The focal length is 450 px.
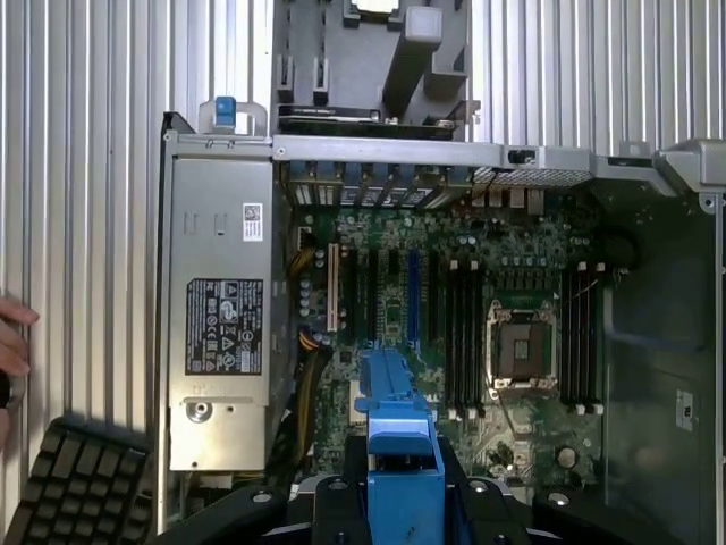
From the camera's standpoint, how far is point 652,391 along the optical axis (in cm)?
40.8

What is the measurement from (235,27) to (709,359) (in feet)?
1.736

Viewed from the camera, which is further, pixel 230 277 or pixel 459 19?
pixel 459 19

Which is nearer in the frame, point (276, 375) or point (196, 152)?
point (196, 152)

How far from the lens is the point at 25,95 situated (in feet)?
1.482

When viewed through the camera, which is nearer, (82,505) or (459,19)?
(82,505)

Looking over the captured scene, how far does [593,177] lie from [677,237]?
0.329 ft

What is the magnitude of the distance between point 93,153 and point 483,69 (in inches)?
16.58

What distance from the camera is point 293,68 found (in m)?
0.450

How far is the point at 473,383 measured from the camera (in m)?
0.463

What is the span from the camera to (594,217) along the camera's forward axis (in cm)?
47.7

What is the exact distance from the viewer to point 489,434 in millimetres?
465

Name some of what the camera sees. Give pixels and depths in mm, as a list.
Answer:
- blue rails [396,453]: 110 mm

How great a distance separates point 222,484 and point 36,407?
23.7 centimetres

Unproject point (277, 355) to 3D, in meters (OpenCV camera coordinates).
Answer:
(-0.063, 0.058, 0.333)

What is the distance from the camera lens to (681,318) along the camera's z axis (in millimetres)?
371

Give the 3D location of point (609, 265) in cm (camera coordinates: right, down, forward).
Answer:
(25.8, -1.3, 46.2)

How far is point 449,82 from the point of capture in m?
0.454
